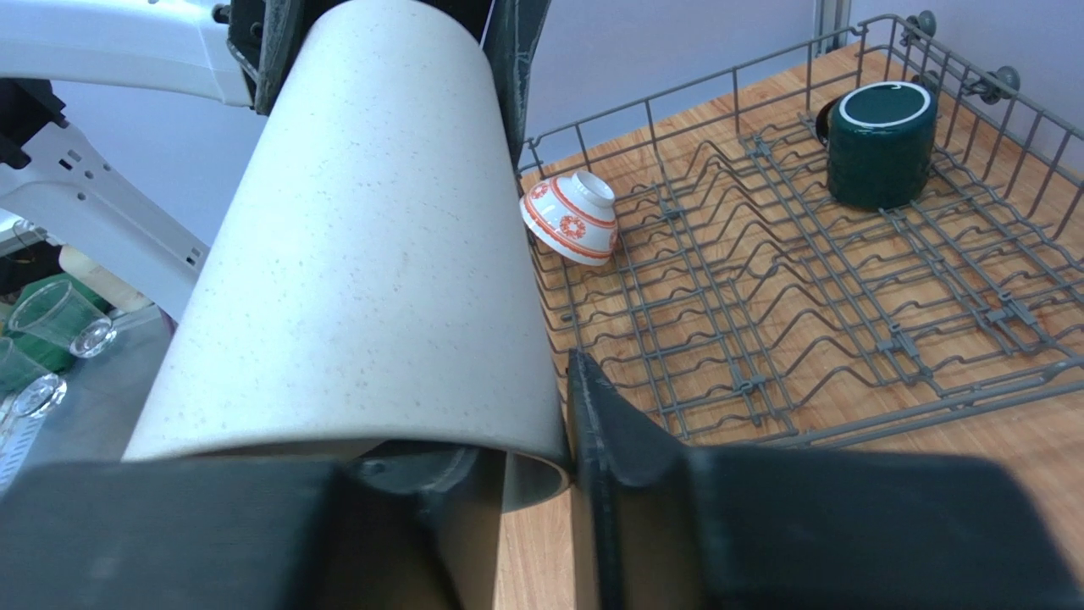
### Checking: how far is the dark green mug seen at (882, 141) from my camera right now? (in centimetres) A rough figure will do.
about 48 centimetres

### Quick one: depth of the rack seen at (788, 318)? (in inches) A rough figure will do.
about 19 inches

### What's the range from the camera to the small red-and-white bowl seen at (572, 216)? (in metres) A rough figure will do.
about 0.54 metres

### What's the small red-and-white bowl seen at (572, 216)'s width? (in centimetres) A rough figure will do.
about 10 centimetres

